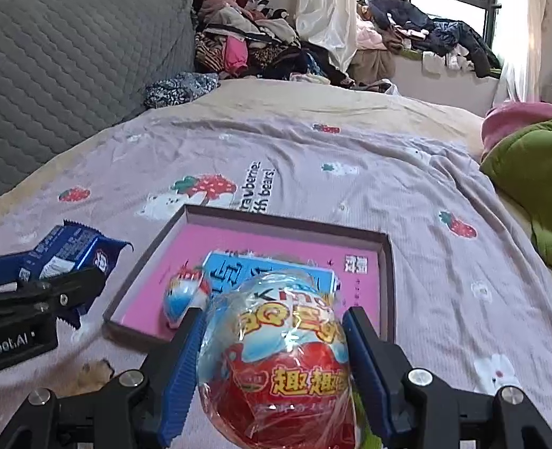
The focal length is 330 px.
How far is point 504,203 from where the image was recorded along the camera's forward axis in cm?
56.9

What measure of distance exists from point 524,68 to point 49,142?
114.77 inches

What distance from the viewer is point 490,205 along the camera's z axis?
20.21 inches

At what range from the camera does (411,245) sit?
0.453 m

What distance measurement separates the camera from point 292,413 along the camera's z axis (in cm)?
8.5

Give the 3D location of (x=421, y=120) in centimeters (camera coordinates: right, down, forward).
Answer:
(53.6, -38.4, 107.1)

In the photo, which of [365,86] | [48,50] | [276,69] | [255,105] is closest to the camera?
[48,50]

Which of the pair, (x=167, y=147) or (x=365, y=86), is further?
(x=365, y=86)

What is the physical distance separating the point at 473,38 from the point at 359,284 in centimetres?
280.0

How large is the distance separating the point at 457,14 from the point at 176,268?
3.481 meters

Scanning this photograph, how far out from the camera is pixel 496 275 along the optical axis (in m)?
0.394

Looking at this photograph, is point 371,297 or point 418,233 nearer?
point 371,297

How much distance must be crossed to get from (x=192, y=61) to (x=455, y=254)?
1.584 m

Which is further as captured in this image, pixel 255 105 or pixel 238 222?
pixel 255 105

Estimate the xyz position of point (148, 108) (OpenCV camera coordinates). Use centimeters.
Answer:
(-51.7, -47.5, 119.3)

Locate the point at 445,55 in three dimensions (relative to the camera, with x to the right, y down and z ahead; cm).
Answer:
(138.3, -139.3, 214.5)

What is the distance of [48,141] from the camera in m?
0.734

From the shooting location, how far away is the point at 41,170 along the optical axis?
0.656 m

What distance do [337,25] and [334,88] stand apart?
97.3 cm

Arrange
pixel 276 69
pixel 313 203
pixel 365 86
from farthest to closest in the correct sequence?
1. pixel 365 86
2. pixel 276 69
3. pixel 313 203

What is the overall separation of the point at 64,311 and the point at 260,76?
1765mm

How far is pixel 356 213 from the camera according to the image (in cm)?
51.7

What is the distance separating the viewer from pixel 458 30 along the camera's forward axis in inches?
81.09
